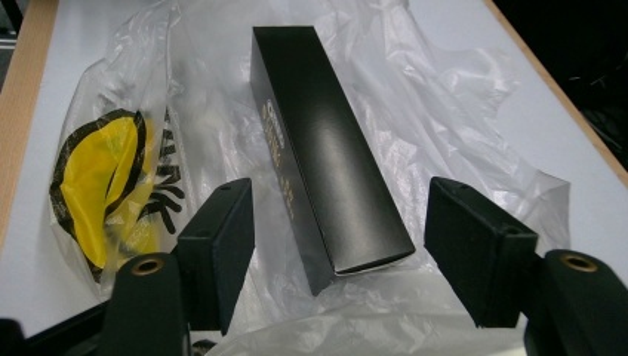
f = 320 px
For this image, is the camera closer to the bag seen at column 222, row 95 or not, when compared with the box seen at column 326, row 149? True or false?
False.
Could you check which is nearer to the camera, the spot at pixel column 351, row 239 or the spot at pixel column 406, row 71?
Of the spot at pixel column 406, row 71 and the spot at pixel column 351, row 239, the one nearer the lens is the spot at pixel column 351, row 239.
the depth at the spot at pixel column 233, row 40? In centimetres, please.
The z-distance from the camera to the spot at pixel column 233, row 40 is 27.3 cm.
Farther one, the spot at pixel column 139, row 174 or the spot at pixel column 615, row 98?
Comparing how far the spot at pixel column 139, row 174 and the spot at pixel column 615, row 98 are from the camera, the farther is the spot at pixel column 615, row 98.
